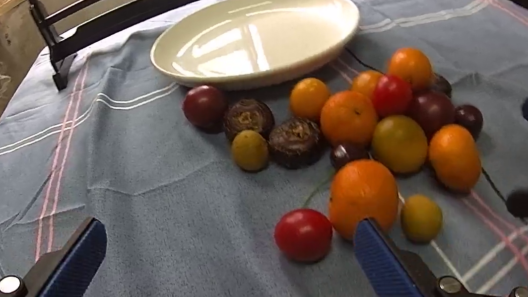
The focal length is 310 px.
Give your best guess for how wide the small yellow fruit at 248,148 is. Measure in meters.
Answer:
roughly 0.026 m
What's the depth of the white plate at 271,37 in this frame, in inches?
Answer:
roughly 14.4 in
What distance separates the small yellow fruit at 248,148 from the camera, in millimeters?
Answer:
roughly 214 mm
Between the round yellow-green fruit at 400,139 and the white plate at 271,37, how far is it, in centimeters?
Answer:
roughly 23.7 cm
